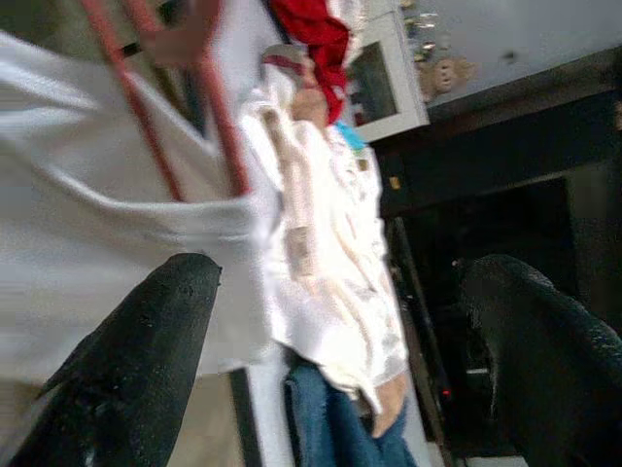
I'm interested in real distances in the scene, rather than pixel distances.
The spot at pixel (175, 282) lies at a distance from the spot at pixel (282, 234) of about 28.4 centimetres.
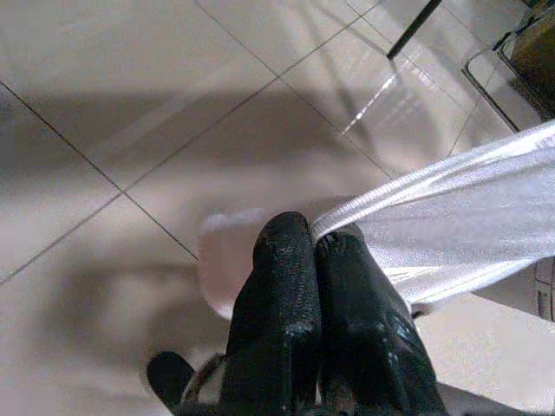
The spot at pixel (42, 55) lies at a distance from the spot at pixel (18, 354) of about 66.4 centimetres.
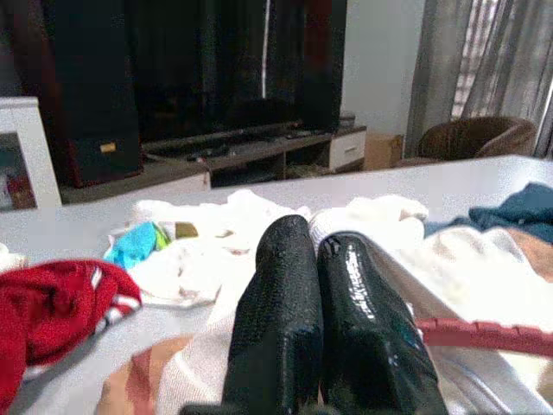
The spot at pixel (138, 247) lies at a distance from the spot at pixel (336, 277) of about 41.3 centimetres.
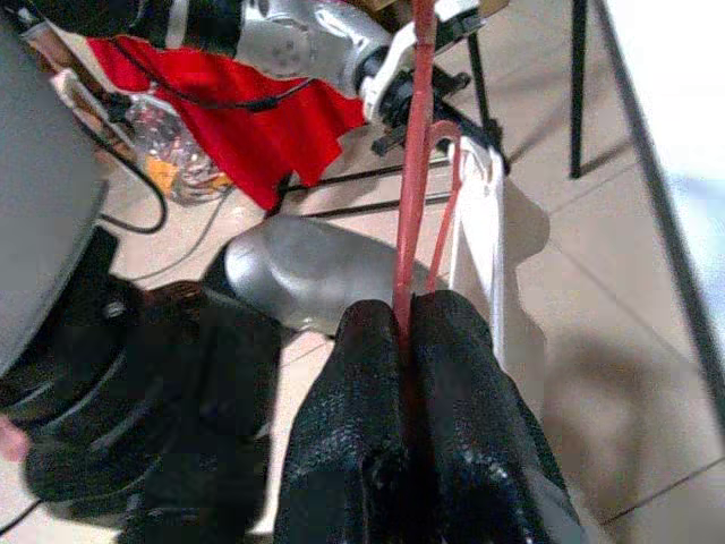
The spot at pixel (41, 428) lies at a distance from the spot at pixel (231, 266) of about 16.9 centimetres.
